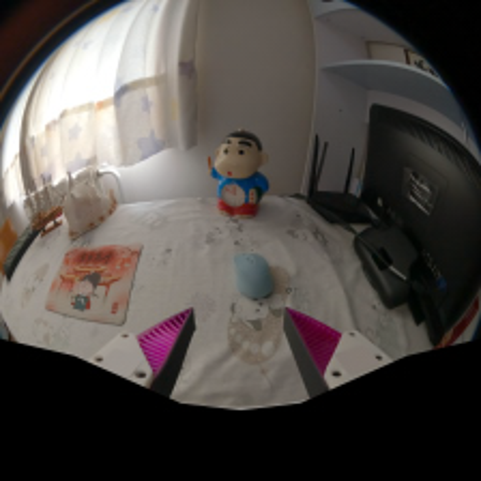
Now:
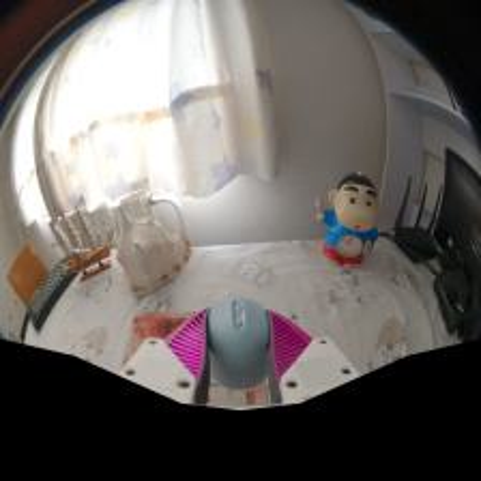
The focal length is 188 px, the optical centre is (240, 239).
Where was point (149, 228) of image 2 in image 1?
[84, 186]
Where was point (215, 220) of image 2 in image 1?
[148, 188]
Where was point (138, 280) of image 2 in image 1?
[73, 226]
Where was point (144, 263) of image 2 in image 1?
[77, 210]
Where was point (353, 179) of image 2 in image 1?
[232, 134]
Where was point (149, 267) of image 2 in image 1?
[79, 214]
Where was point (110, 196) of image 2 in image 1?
[69, 171]
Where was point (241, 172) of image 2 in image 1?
[168, 146]
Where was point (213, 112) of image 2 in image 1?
[144, 98]
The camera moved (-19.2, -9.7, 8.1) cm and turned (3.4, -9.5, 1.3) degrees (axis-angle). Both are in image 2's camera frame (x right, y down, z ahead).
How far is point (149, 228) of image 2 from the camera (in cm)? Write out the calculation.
Match in image 1: (84, 186)
Lens distortion: too large to triangulate
Depth by eye ≈ 39.1 cm
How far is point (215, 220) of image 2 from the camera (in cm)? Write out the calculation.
Match in image 1: (148, 188)
Lens distortion: too large to triangulate
Depth by eye ≈ 75.4 cm
